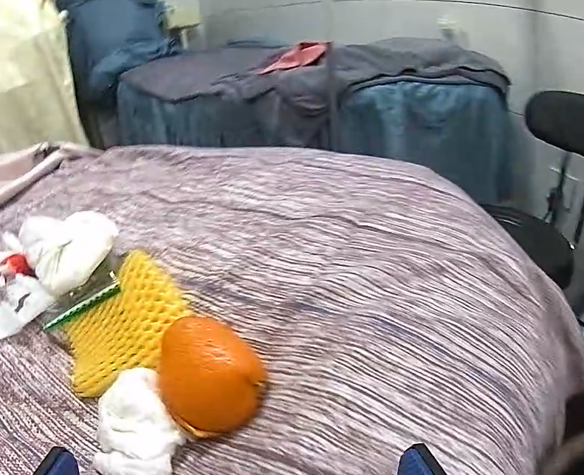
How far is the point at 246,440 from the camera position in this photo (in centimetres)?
19.1

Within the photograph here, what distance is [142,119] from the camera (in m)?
1.689

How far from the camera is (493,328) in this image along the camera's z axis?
21.8 cm

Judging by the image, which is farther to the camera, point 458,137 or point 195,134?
point 195,134

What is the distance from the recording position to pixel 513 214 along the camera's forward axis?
885 millimetres

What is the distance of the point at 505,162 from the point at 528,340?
981mm

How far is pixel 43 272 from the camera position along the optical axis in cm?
29.7

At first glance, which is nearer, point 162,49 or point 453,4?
point 453,4

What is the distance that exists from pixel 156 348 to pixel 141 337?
13 millimetres

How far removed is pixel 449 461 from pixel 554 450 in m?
0.102

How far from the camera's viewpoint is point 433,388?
0.607ft

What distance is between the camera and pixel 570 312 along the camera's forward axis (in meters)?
0.315

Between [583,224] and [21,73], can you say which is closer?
[583,224]

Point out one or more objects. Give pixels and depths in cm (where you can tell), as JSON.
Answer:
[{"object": "orange peel", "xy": [210, 372], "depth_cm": 20.3}, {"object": "yellow foam net", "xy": [125, 320]}, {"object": "crumpled white tissue", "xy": [139, 435], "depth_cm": 19.6}, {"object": "white plastic bag", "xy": [69, 247], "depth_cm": 30.0}]

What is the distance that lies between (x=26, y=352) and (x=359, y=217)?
0.248 m

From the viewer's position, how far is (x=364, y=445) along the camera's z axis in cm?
16.6

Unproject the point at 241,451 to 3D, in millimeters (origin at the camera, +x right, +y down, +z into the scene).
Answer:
(-22, 94, 184)

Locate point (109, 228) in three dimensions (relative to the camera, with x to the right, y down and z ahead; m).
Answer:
(-0.126, -0.009, 0.300)
